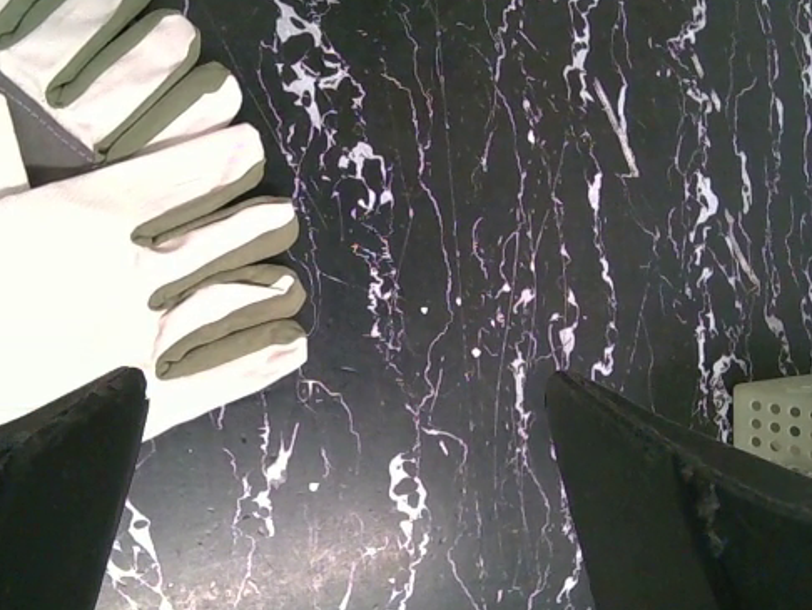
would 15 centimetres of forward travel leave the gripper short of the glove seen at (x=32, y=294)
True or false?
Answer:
false
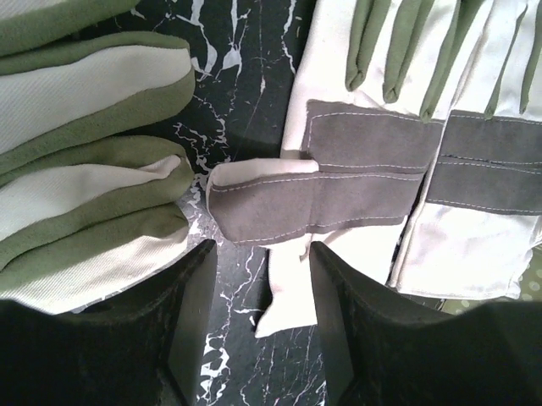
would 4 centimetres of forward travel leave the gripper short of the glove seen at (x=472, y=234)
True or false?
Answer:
true
